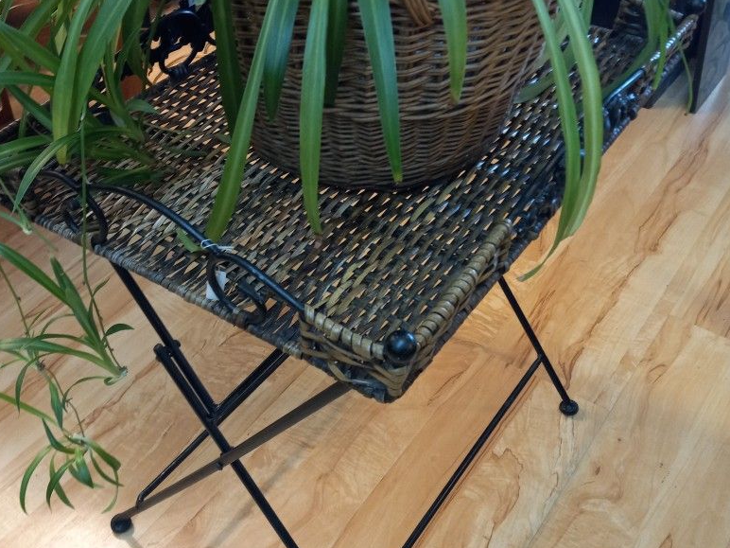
<question>So how far away from us is the tray top wicker tray located at (x=361, y=229) in this picture? In centimetres, please. Number only.</question>
<answer>117.5</answer>
